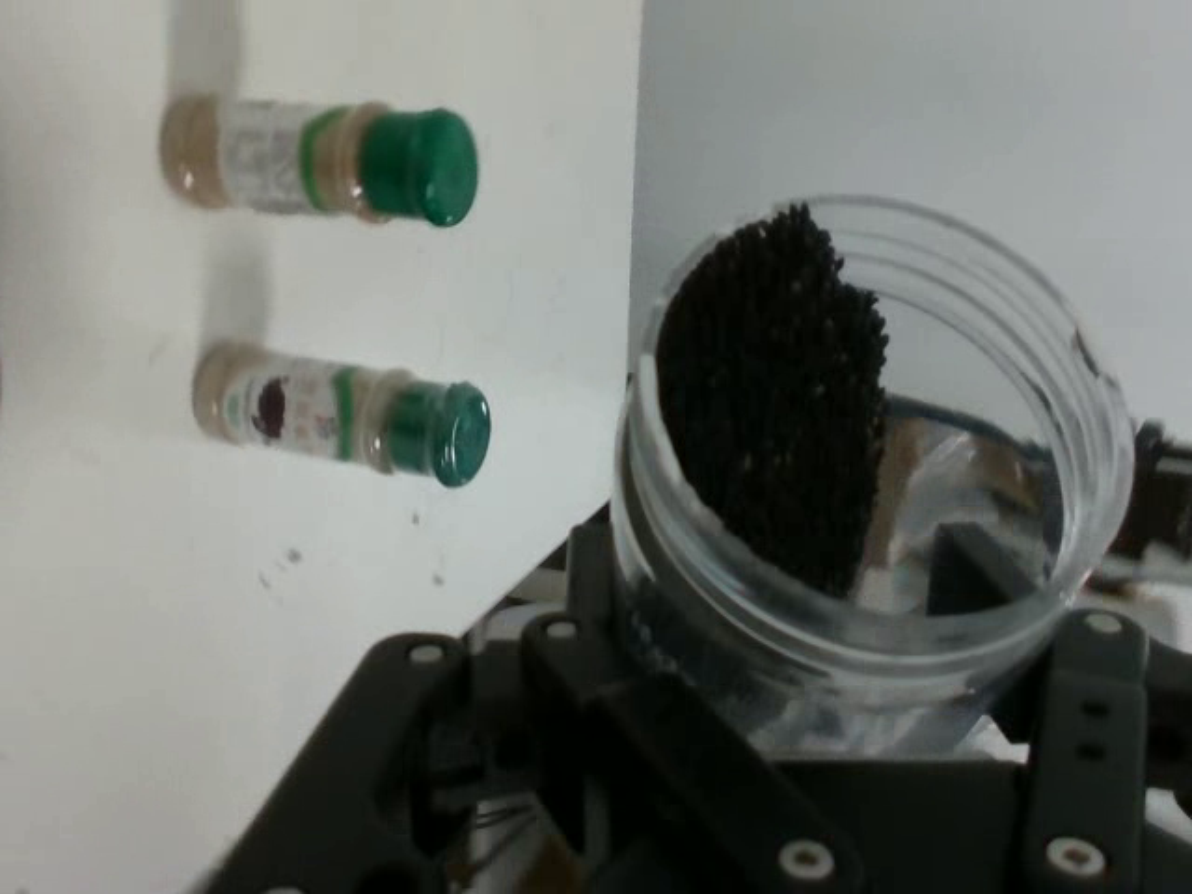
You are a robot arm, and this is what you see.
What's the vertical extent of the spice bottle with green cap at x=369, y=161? 10.2 centimeters
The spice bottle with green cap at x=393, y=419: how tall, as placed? 10.2 centimeters
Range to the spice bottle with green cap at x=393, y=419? 38.5 centimeters
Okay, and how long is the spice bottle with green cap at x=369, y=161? 10.6 centimeters
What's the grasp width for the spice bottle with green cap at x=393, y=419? 3.4 centimeters
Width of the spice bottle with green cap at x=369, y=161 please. 3.3 centimeters
